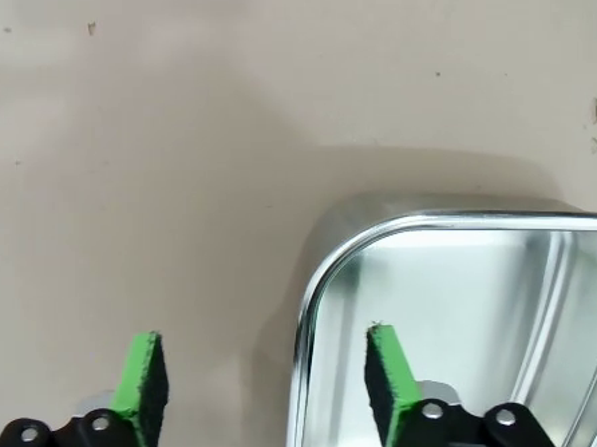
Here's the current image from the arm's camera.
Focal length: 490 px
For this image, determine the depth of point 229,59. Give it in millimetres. Roughly 151 mm
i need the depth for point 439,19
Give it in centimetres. Roughly 15.1 cm
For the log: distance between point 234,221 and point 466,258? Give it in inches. Roughly 3.5 in
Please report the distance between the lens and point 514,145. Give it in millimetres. Roughly 168 mm
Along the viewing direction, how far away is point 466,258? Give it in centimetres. Roughly 18.2 cm
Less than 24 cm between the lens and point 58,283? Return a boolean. True
